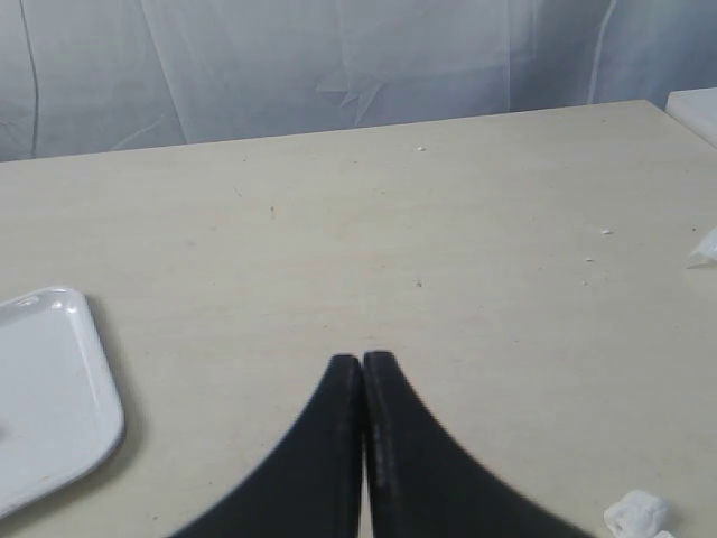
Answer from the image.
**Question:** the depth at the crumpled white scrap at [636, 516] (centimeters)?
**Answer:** 24.9 cm

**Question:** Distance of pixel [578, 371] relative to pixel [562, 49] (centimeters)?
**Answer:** 55.6 cm

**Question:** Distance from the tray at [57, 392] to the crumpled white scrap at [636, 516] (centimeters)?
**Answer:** 33.2 cm

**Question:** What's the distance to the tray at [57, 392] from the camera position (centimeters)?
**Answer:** 35.2 cm

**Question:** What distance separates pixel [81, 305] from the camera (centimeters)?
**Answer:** 41.4 cm

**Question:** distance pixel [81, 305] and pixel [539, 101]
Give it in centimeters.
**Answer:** 64.9 cm

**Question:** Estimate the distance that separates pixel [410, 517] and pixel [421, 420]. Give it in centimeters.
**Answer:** 2.6 cm

